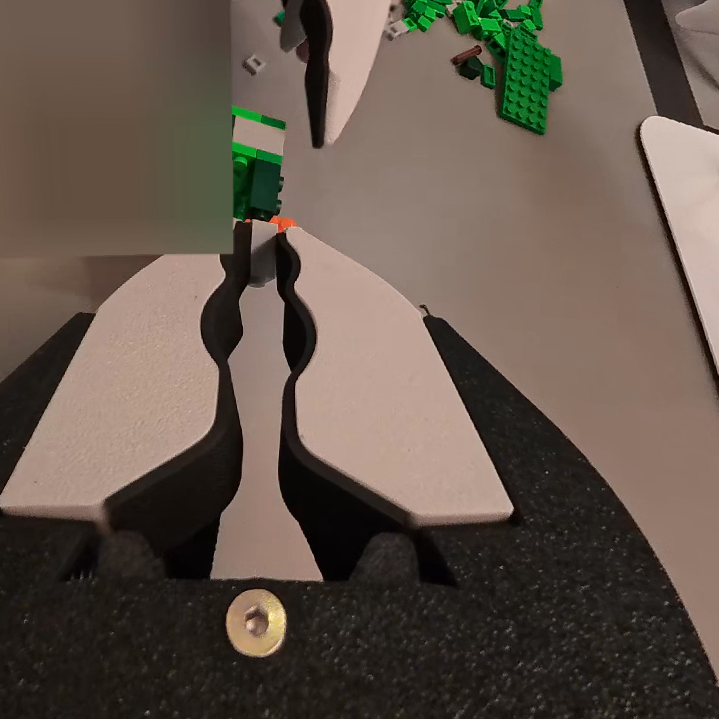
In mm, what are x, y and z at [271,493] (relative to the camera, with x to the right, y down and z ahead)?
(-35, 46, 193)

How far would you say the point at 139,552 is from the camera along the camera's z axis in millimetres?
59

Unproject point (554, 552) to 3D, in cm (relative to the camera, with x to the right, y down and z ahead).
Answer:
(2.1, 2.1, 7.0)

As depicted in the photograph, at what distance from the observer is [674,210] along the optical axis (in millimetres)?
356

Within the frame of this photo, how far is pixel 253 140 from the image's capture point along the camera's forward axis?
140 millimetres

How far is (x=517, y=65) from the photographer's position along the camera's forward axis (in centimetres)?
31.4

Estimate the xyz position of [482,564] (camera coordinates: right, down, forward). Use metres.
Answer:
(0.012, 0.022, 0.067)

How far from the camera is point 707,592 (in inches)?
11.18

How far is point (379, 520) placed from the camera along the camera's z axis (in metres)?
0.07

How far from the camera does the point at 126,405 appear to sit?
7.3 centimetres

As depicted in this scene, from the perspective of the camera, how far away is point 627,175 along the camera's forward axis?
13.81 inches

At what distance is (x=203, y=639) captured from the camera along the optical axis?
0.169 feet
